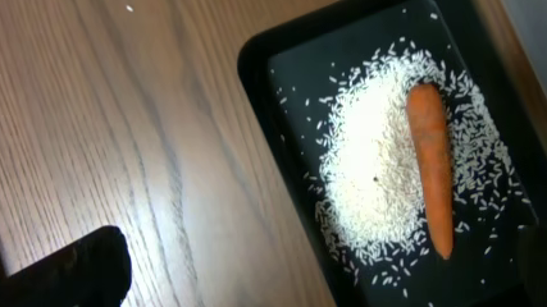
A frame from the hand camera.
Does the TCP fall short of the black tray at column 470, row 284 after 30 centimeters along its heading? No.
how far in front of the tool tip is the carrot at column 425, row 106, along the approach About 218 millimeters.
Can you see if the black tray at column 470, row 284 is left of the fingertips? No.
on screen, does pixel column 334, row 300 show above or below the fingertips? Below.
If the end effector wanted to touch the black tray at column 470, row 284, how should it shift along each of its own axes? Right: 120 millimeters; down: 207 millimeters; forward: 163 millimeters.
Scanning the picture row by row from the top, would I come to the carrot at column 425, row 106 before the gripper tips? Yes.
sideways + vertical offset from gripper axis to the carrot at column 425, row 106 Right: 81 millimeters; down: 74 millimeters.
